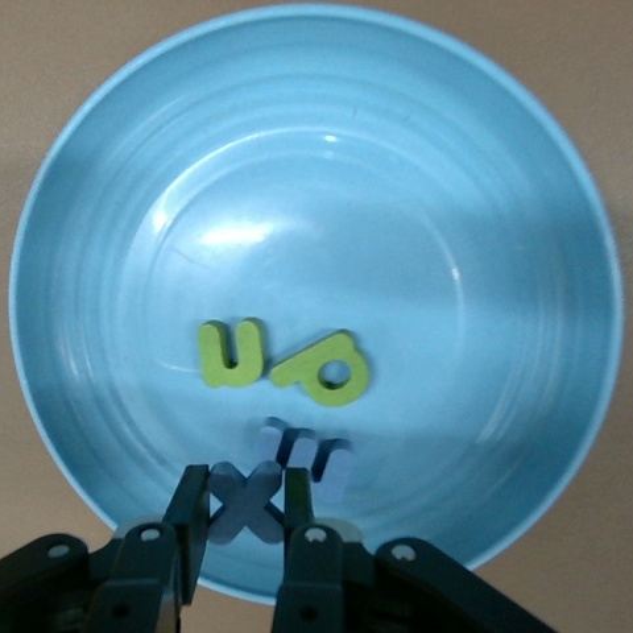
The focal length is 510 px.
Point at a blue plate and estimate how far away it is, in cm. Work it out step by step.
Location: (313, 158)
Endpoints: (15, 245), (621, 310)
Size in pixels = √((621 − 15)² + (310 − 245)²) = 609 px
True size ≈ 19.2 cm
Distance = focal length × true size / size in pixels = 510 × 19.2 / 609 = 16.1 cm
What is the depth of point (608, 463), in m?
0.188
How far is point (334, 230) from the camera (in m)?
0.180
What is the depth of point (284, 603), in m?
0.088
